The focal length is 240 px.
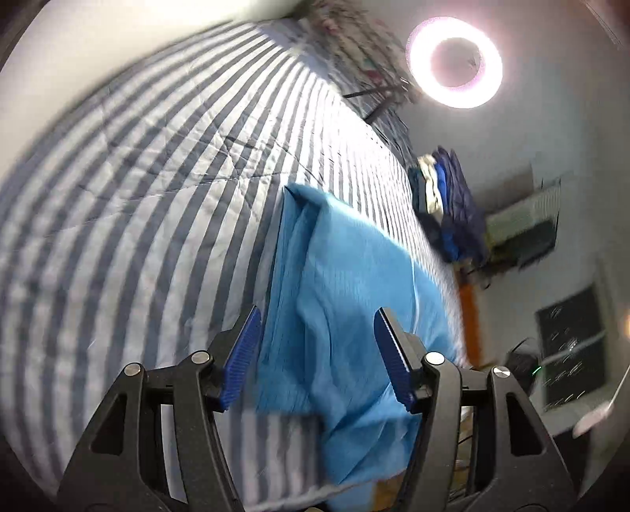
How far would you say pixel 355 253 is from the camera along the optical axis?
0.228 meters

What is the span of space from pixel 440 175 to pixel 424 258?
290 mm

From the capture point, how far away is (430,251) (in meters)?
0.632

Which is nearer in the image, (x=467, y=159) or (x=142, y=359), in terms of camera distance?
(x=142, y=359)

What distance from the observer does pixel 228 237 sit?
0.598 feet

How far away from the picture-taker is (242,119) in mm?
239

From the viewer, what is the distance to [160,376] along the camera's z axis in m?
0.064

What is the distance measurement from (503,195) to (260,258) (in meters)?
3.049

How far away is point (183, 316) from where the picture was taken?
0.136 metres

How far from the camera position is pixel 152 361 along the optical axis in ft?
0.361

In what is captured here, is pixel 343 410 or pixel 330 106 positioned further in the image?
pixel 330 106

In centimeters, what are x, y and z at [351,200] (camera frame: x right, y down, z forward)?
(5.6, -7.3, 35.3)

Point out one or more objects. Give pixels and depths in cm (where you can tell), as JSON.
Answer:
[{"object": "grey-and-white striped bedspread", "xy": [138, 196], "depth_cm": 13.4}, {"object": "lit ring light", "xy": [454, 63]}, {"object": "large light-blue garment", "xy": [347, 299]}]

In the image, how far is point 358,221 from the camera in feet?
0.814

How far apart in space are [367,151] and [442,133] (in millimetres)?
1769

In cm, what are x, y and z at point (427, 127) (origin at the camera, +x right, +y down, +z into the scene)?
(96.9, -103.6, 171.9)

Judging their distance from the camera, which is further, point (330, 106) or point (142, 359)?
point (330, 106)

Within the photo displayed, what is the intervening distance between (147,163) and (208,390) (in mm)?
165
